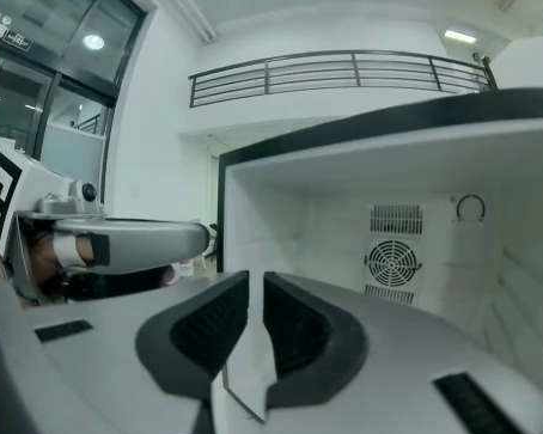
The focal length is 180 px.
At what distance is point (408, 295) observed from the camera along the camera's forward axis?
0.27m

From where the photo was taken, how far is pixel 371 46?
7.084 ft

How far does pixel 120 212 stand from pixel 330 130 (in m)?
2.73

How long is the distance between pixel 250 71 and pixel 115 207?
317.4 centimetres

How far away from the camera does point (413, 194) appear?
0.830 ft

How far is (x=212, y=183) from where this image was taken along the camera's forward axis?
4352mm

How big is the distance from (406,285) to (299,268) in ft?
0.67

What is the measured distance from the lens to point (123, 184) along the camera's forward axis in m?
1.94

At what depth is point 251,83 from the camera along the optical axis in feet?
8.68

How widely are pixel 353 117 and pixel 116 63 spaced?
11.727 ft

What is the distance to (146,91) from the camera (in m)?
1.94

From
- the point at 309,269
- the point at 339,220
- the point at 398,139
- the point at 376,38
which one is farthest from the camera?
the point at 376,38

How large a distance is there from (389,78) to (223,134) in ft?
11.73

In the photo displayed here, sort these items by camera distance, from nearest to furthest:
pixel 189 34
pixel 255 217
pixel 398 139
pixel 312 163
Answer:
pixel 398 139 → pixel 312 163 → pixel 255 217 → pixel 189 34

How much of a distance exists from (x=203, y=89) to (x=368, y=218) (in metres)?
3.85

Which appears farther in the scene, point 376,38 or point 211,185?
point 211,185

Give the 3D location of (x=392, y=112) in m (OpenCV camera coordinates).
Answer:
(0.088, -0.070, 0.101)

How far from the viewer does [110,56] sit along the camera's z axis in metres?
1.39

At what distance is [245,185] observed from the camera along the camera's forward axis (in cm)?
26.1

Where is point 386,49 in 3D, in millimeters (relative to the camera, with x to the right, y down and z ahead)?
(2226, -2919, 2110)

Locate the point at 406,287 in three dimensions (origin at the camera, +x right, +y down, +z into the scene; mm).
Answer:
(226, 127, 268)

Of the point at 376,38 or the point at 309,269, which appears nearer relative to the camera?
the point at 309,269

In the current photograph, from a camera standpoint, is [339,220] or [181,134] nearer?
[339,220]
